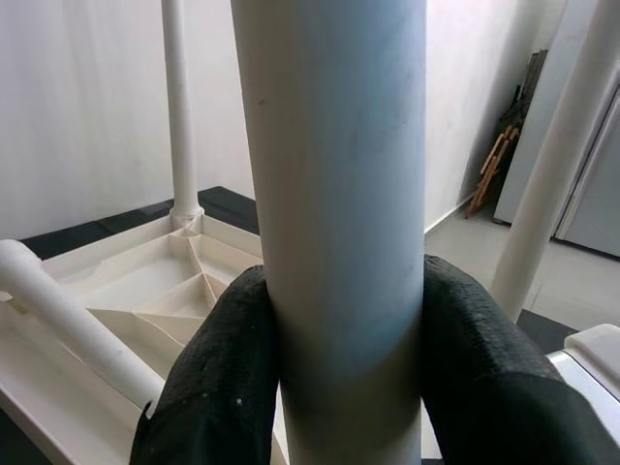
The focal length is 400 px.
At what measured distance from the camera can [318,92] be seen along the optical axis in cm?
5.7

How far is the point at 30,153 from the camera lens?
1.652ft

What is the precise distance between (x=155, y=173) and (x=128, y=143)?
72mm

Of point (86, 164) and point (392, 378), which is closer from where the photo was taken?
point (392, 378)

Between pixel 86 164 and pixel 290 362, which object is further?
pixel 86 164

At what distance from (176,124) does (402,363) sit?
0.510 m

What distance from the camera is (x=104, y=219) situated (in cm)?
60.1

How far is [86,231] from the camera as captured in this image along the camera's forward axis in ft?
1.845

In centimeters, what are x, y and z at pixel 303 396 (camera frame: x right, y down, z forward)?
(-0.2, 3.3, 7.7)

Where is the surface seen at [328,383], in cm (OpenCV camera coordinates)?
(0.3, 2.8, 7.2)

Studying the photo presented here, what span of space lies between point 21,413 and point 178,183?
1.125 ft

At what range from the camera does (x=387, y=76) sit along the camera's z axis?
5.8cm

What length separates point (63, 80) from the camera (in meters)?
0.501

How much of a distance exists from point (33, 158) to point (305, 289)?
1.909 ft

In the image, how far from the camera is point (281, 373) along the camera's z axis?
0.080 meters

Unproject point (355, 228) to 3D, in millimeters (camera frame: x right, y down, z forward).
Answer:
(6, 0, 62)

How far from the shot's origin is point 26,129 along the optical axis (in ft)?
1.611

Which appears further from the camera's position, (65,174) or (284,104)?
(65,174)

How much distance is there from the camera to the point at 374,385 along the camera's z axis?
72 millimetres

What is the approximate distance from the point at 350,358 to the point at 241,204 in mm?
663
